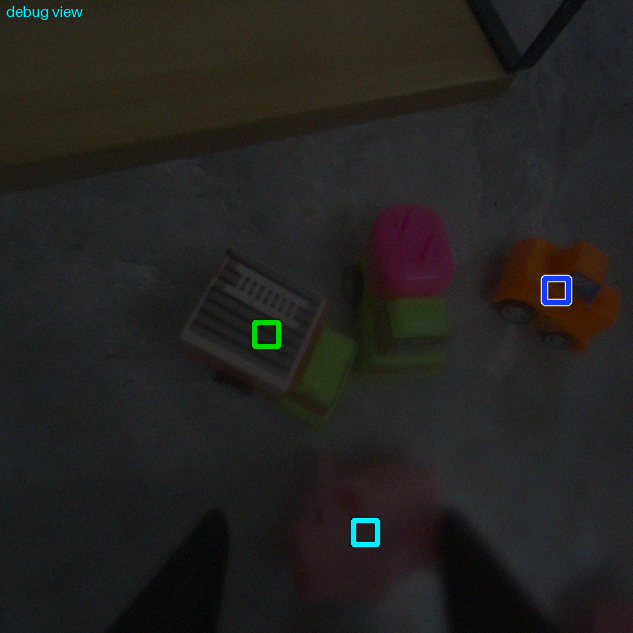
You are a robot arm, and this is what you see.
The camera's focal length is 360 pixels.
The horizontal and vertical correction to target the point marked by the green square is two centimetres left and five centimetres up.
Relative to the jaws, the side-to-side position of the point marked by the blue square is nine centimetres right.
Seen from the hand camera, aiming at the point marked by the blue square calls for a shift up.
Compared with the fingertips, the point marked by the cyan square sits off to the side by one centimetre right.
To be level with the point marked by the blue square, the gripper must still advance six centimetres.
